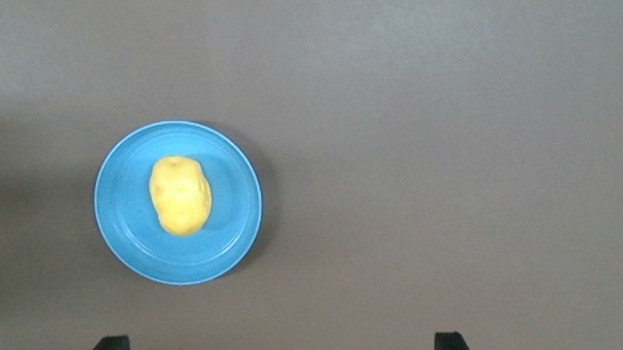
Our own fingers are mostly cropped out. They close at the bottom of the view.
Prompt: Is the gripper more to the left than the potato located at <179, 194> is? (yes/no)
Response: No

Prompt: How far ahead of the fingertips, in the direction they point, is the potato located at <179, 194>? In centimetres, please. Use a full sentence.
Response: The approach depth from the fingertips to the potato located at <179, 194> is about 41.3cm.

